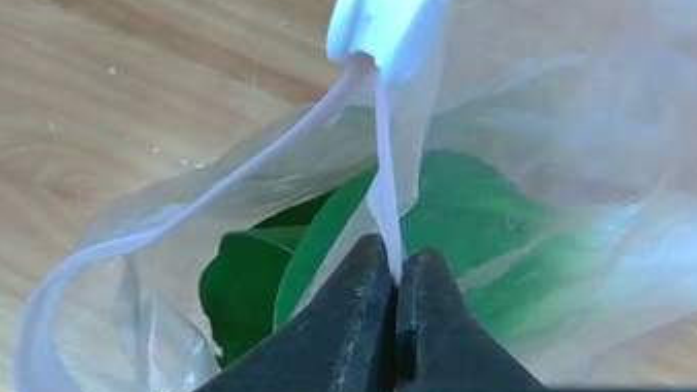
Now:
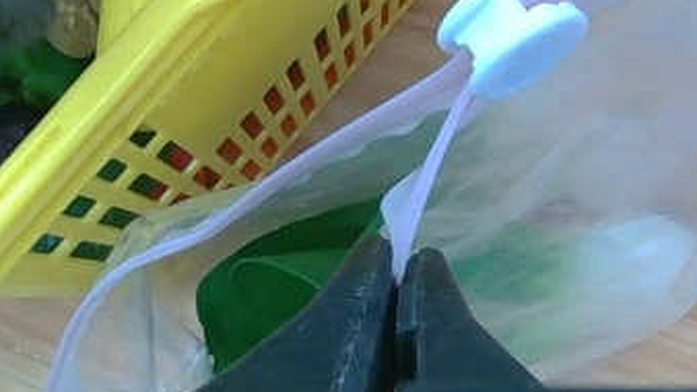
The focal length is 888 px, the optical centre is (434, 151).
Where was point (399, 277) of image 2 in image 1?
on the gripper
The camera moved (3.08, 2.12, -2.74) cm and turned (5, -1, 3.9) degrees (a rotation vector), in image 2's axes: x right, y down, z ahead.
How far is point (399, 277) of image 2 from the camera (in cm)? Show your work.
Match in image 1: it moves with the camera, so can't triangulate
Estimated depth ≈ 12.9 cm
